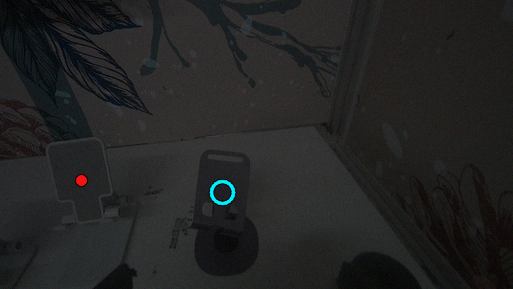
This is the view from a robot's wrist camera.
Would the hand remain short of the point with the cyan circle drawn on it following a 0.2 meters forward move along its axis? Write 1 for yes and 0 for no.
0
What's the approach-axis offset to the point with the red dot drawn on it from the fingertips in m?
The point with the red dot drawn on it: 0.152 meters.
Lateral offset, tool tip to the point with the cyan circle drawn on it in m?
0.014 meters to the left, more or less.
